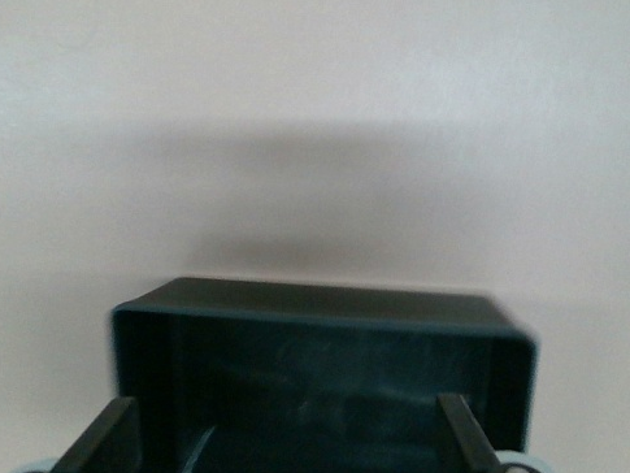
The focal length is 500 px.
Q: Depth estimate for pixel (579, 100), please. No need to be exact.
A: ~40 centimeters
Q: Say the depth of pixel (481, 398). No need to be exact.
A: ~46 centimeters
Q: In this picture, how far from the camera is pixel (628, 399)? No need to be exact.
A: ~45 centimeters
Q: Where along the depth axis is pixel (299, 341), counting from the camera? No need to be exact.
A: ~48 centimeters
